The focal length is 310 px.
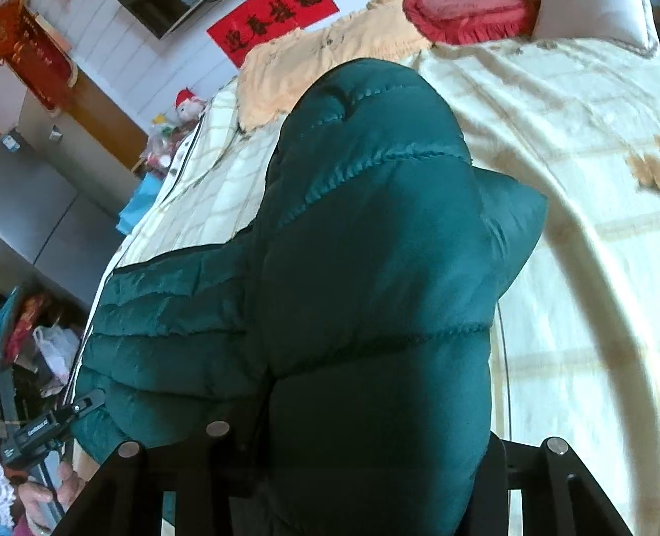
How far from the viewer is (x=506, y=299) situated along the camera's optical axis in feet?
0.587

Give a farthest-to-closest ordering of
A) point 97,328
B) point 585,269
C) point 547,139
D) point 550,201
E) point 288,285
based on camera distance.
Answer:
point 97,328 > point 547,139 > point 550,201 > point 585,269 > point 288,285

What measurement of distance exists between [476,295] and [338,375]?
41 millimetres

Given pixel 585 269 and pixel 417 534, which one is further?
pixel 585 269

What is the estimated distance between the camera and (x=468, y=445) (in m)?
0.057

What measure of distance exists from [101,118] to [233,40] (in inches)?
35.67

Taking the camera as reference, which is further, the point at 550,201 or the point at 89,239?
the point at 89,239

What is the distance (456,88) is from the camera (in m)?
0.363

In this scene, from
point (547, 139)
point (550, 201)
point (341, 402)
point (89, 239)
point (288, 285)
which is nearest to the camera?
point (341, 402)

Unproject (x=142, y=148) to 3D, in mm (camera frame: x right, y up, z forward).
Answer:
(-1037, 684, 1393)

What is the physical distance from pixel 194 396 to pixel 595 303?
258mm

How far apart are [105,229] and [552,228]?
2042mm

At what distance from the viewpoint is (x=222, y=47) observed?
0.986 metres

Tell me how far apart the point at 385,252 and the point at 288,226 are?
0.041m

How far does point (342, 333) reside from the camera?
7.9cm

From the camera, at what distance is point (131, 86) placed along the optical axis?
1091 millimetres

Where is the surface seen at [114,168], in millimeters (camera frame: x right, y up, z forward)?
(-1336, 649, 1512)

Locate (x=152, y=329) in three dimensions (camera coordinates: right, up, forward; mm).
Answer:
(-142, -47, 214)

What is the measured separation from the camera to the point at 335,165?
94 mm

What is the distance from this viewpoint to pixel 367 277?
3.10 inches

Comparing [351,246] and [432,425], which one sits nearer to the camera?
[432,425]

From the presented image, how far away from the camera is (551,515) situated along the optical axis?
3.9cm

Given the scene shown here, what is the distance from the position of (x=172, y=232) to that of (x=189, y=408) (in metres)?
0.579
